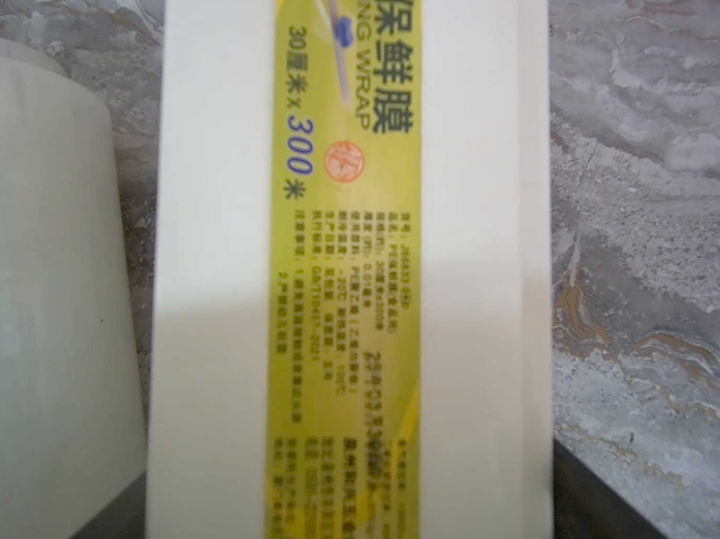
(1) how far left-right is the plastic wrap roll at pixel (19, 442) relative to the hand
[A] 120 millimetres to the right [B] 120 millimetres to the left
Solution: B
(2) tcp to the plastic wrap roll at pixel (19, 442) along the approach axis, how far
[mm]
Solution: 17 millimetres
